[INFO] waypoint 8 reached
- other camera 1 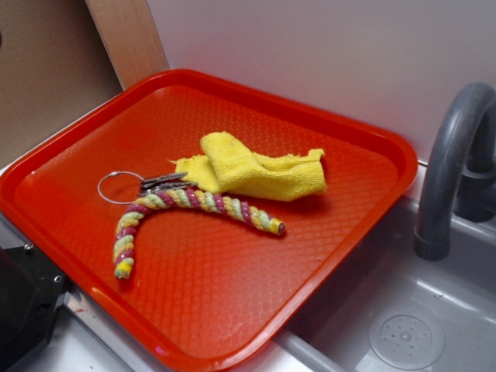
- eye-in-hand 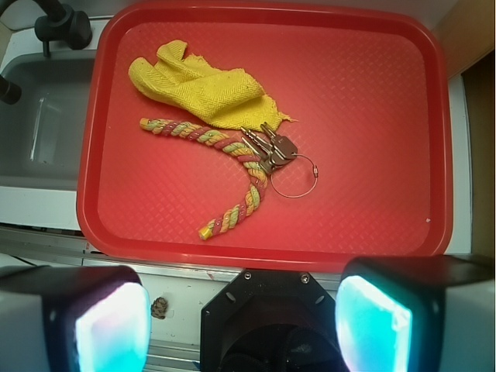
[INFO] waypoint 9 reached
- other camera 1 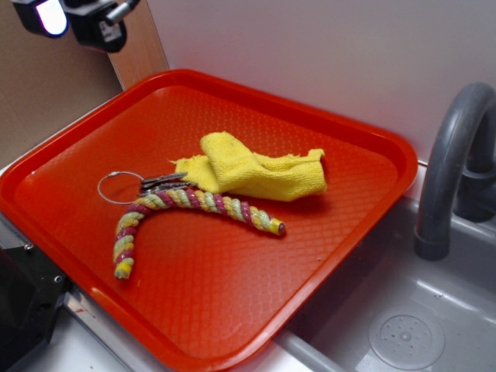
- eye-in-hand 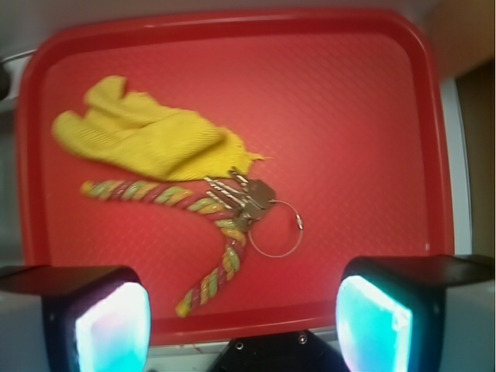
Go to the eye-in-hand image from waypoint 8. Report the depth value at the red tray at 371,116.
About 11.2 in.
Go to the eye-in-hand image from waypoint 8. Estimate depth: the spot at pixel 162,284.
About 10.9 in.
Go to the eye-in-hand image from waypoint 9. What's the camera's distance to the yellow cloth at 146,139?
About 8.3 in.
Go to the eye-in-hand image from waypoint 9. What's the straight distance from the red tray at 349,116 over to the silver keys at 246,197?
About 5.0 in.
